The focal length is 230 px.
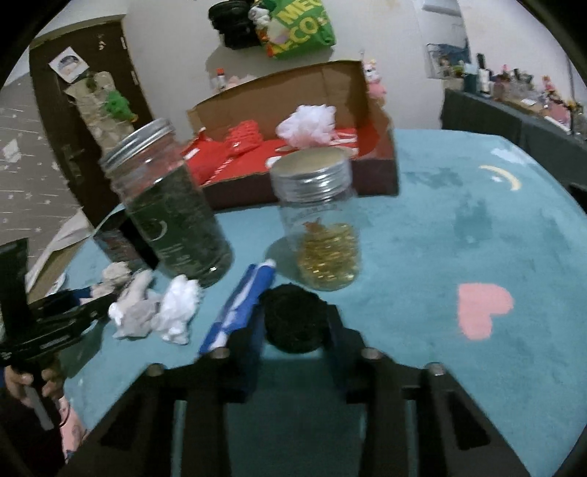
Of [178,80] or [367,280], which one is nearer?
[367,280]

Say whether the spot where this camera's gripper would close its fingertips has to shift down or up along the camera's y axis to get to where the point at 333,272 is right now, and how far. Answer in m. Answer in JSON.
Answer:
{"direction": "up", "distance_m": 0.026}

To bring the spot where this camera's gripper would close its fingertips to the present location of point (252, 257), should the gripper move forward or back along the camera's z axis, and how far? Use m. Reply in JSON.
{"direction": "forward", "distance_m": 0.052}

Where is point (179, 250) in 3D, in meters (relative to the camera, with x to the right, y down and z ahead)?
(-0.080, -0.003, 0.142)

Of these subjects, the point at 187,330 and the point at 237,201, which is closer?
the point at 187,330

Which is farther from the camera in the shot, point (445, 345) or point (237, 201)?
point (237, 201)

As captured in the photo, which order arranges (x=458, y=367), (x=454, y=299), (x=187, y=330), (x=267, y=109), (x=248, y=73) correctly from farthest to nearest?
(x=248, y=73), (x=267, y=109), (x=187, y=330), (x=454, y=299), (x=458, y=367)

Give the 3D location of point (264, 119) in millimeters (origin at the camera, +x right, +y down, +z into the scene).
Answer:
(-60, -271, 390)

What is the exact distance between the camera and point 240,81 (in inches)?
37.12

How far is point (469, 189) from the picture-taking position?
17.4 cm

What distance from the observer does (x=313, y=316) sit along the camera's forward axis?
111mm

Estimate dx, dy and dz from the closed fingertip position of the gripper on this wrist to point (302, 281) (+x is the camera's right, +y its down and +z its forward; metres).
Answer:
(0.004, -0.018, 0.021)

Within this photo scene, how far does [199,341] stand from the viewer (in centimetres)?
13.3

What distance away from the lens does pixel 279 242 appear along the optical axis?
18.5 centimetres

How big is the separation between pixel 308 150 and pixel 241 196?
0.132m

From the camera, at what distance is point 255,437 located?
3.30 inches

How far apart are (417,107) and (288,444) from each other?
1327 millimetres

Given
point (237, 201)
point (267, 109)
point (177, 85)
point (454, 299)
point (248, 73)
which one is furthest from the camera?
point (177, 85)

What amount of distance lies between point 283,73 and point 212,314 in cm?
41.2

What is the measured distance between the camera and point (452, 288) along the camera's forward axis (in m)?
0.114

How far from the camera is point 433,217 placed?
6.31 inches

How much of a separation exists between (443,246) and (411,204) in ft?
0.186

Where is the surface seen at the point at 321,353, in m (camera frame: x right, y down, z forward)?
(0.015, 0.052, 0.111)

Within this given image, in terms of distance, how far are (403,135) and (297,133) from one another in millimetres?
184

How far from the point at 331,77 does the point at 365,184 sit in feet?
0.900

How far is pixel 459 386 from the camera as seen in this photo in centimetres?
5.3

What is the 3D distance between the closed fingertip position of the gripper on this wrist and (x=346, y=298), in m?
0.032
